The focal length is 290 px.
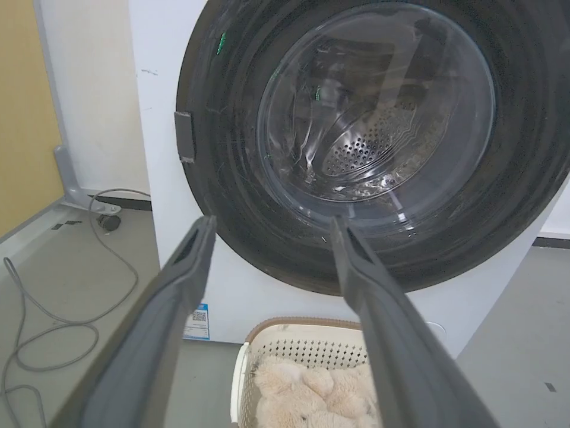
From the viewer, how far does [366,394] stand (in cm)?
47.8

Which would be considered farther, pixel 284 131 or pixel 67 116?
pixel 67 116

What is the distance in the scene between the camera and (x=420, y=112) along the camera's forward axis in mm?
406

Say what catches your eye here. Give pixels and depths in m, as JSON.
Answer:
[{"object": "door", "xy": [389, 143], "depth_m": 0.438}]

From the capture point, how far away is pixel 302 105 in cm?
40.2

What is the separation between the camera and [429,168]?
1.477ft

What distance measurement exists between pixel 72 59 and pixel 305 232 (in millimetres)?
919

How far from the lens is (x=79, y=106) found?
90.6 cm

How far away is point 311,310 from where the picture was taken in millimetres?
554

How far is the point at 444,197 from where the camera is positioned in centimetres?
44.6

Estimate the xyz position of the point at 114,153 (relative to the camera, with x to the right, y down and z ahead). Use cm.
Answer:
(-59.1, -21.0, 98.6)

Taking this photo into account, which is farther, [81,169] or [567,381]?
[81,169]

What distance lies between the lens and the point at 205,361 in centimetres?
61.5

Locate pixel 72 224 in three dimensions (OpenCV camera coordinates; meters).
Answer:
(-0.736, 0.037, 0.984)

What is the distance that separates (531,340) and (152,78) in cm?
100.3

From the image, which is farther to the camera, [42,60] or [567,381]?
[42,60]

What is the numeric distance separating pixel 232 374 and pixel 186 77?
21.76 inches

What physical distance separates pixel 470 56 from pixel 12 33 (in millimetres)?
1044
